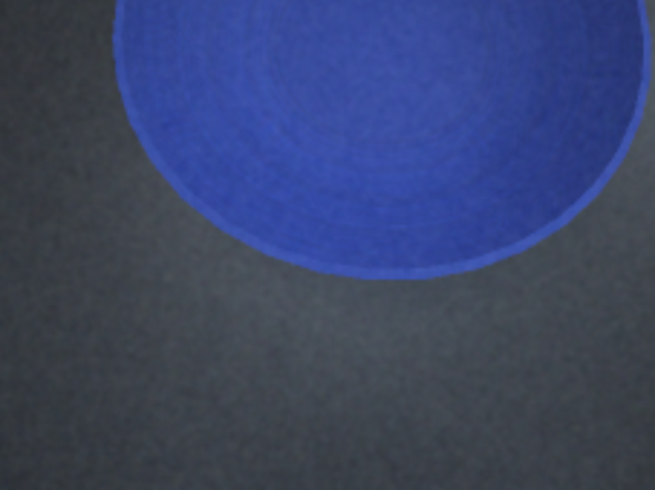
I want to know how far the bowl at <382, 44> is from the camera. 18.9 centimetres
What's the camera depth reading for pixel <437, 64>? 18.8 centimetres
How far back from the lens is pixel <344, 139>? 18.8 centimetres
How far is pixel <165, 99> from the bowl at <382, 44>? 8.0 centimetres
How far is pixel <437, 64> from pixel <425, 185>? 4.8 centimetres
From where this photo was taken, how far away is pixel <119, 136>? 19.7 centimetres
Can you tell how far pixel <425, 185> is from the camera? 18.0 centimetres
